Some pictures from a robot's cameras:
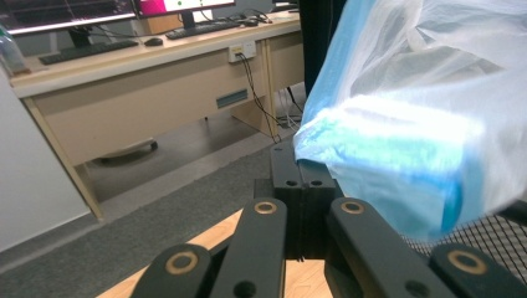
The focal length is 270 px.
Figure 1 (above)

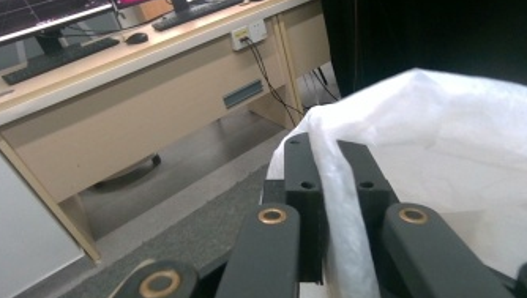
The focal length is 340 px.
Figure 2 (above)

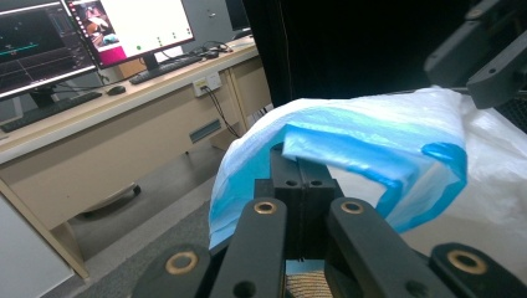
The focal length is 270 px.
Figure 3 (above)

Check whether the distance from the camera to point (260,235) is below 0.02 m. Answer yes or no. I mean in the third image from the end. No
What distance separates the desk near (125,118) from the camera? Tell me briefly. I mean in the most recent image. About 1.30 m.
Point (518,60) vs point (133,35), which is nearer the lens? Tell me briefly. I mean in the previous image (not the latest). Point (518,60), I think.
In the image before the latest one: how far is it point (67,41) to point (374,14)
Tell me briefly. Looks like 1.48 m.
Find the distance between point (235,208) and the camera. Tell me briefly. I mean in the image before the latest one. Maybe 1.54 m.
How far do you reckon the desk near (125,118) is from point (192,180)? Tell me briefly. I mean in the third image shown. roughly 0.70 m
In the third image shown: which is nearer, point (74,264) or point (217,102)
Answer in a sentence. The nearer one is point (74,264).
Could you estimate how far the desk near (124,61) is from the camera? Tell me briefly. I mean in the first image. Depth: 1.19 m.
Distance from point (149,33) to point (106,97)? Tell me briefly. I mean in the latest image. About 0.52 m apart.
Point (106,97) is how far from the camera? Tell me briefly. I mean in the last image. 1.34 m or so.
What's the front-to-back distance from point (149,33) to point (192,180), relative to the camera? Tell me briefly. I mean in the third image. Just about 0.26 m.
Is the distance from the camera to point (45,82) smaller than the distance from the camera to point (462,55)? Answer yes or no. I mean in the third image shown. No
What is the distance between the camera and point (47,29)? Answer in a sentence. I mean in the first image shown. Its depth is about 1.29 m.
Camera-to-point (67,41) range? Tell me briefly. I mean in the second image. 1.74 m from the camera.
